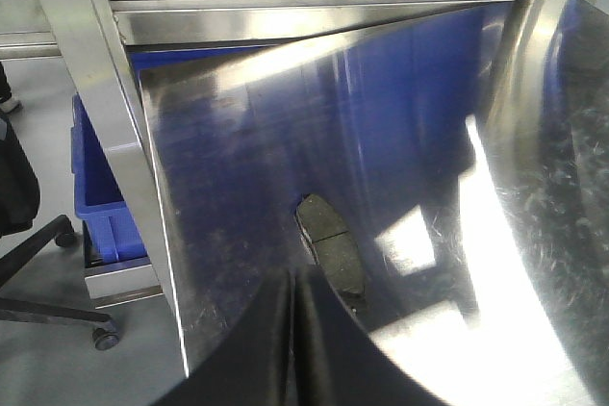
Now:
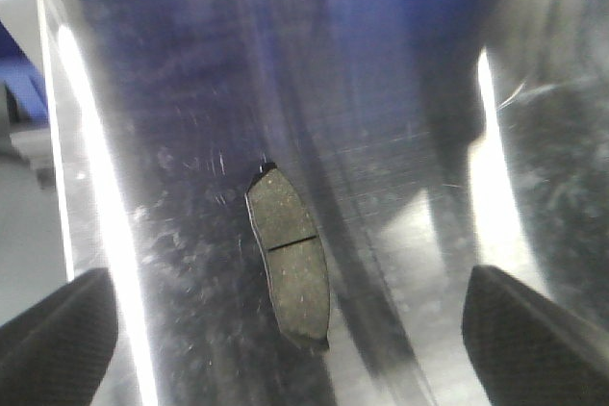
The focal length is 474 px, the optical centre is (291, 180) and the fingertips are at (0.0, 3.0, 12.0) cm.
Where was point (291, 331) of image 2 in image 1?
[336, 290]
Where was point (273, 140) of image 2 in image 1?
[309, 181]
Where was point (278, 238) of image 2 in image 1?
[321, 233]
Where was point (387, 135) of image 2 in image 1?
[392, 173]
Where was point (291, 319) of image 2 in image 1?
[336, 282]
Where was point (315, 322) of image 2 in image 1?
[353, 284]
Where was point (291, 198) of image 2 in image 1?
[327, 209]
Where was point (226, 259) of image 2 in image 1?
[282, 254]
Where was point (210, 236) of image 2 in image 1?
[270, 241]
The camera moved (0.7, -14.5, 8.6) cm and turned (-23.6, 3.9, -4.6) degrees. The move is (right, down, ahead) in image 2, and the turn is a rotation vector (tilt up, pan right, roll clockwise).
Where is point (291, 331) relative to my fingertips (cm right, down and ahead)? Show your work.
Match in image 1: (336, 290)
Lens distortion: small
Without the rotation = (336, 290) rotated by (23.6, -3.9, 4.6) degrees = (302, 94)
Parallax in y = 94 − 331 = -237 px
Pixels from centre = 94 − 180 = -86 px
Depth = (focal length × move down − pixels from centre × move ahead) / parallax = (474 × (-14.5) − (-86) × 8.6) / (-237) = (-6873 − (-739.6)) / (-237) = -6133.4 / (-237) = 25.9 cm
Right of the camera = (x − centre x) × depth / focal length = (291 − 291) × 25.9 / 474 = 0.0 cm
Down from the camera = (y − centre y) × depth / focal length = (331 − 180) × 25.9 / 474 = 8.3 cm
From the fingertips = (right, down, depth) − fingertips = (0.0, 8.3, 25.9) − (0.0, 3.0, 12.0) = (0.0, 5.3, 13.9) cm
Would the fingertips close on that exact spot? no
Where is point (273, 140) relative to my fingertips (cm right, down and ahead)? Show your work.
Match in image 1: (309, 181)
Lens distortion: small
Without the rotation = (309, 181) rotated by (23.6, -3.9, 4.6) degrees = (285, -25)
Parallax in y = -25 − 140 = -165 px
Pixels from centre = -25 − 180 = -205 px
Depth = (focal length × move down − pixels from centre × move ahead) / parallax = (474 × (-14.5) − (-205) × 8.6) / (-165) = (-6873 − (-1763)) / (-165) = -5110 / (-165) = 31.0 cm
Right of the camera = (x − centre x) × depth / focal length = (273 − 291) × 31.0 / 474 = -1.2 cm
Down from the camera = (y − centre y) × depth / focal length = (140 − 180) × 31.0 / 474 = -2.6 cm
From the fingertips = (right, down, depth) − fingertips = (-1.2, -2.6, 31.0) − (0.0, 3.0, 12.0) = (-1.2, -5.6, 19.0) cm
Would the fingertips close on that exact spot? no
